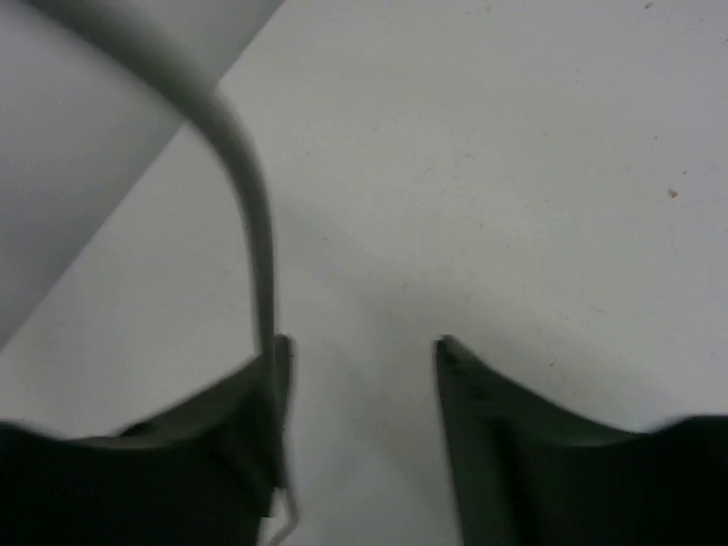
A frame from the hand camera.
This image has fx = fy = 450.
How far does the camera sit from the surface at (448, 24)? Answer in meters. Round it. 0.28 meters
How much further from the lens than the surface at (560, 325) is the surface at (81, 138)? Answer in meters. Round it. 0.26 meters
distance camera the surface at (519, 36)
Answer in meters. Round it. 0.24 meters
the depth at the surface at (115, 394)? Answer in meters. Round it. 0.28 meters
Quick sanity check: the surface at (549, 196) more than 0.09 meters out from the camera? yes
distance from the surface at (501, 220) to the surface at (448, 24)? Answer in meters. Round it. 0.15 meters
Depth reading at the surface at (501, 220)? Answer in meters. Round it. 0.20 meters
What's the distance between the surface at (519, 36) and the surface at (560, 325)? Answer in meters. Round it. 0.17 meters
